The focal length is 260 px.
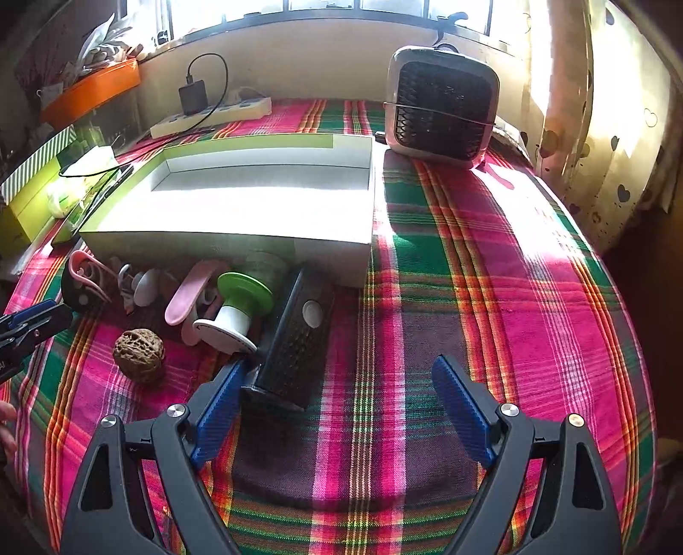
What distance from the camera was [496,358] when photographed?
0.12m

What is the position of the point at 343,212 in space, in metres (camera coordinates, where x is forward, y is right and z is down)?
(0.194, 0.003, -0.056)

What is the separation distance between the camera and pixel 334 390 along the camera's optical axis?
0.12 m

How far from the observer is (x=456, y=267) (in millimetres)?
165

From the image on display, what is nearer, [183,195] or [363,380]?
[363,380]

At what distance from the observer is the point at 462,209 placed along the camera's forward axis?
0.684ft

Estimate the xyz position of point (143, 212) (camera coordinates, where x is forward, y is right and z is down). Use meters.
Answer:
(0.201, -0.196, -0.073)

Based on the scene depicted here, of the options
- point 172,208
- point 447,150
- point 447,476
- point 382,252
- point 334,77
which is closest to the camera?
point 447,476

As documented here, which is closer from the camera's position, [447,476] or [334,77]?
[447,476]

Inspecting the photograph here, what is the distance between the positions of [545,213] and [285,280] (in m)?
0.29

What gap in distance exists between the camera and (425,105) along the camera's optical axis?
0.21 m

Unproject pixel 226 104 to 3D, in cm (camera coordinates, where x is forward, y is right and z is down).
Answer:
(36.9, -21.1, -33.9)

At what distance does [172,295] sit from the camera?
0.420 feet

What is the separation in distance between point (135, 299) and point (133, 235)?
4.7cm

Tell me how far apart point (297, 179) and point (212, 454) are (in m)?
0.22

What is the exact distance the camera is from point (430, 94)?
0.20 metres

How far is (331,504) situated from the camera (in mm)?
83

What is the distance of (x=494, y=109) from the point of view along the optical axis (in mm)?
187

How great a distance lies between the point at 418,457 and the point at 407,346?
0.06 metres

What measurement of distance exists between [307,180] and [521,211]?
0.717 ft

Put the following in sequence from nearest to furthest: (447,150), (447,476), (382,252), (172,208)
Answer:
(447,476) → (382,252) → (172,208) → (447,150)

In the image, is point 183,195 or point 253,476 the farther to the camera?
point 183,195

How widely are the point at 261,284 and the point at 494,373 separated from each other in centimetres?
13.0
